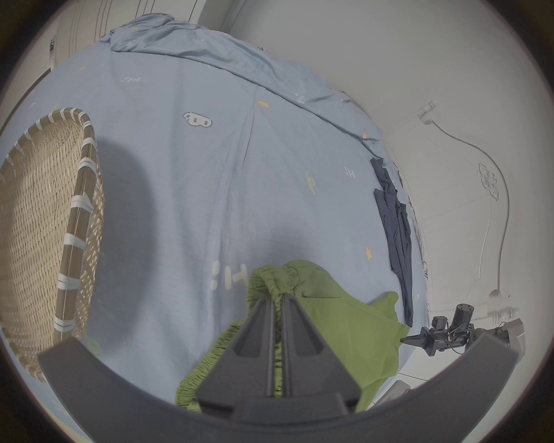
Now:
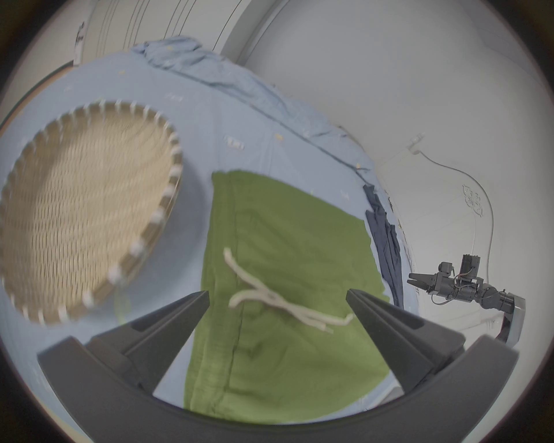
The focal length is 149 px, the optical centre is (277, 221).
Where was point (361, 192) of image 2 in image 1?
[369, 167]
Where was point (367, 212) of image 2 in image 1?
[376, 191]
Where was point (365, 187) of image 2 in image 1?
[373, 160]
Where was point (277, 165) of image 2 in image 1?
[259, 141]
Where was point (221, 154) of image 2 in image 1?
[178, 138]
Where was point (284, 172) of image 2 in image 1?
[270, 150]
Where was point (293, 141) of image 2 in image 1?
[284, 109]
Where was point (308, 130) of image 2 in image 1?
[302, 94]
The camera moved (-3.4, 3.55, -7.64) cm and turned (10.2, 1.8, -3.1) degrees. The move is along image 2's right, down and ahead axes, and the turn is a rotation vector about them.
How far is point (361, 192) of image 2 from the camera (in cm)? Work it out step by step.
In image 1: (369, 167)
Lens distortion: too large to triangulate
Depth ≈ 66.1 cm
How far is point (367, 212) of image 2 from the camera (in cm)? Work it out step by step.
In image 1: (376, 191)
Lens distortion: too large to triangulate
Depth ≈ 56.8 cm
